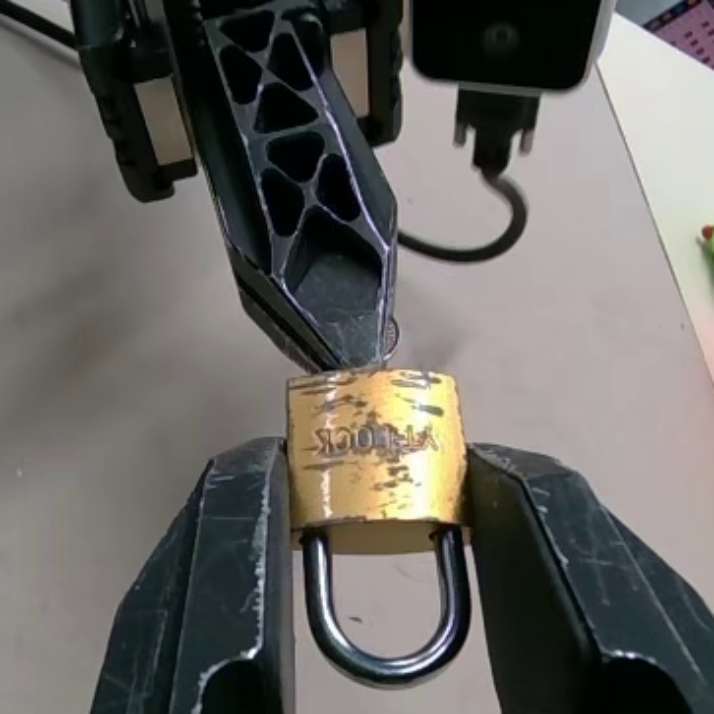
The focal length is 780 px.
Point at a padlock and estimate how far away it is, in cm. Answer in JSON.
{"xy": [376, 443], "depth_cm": 10.1}
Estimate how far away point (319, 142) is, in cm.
13.4
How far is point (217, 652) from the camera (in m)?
0.064
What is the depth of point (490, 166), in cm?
20.2
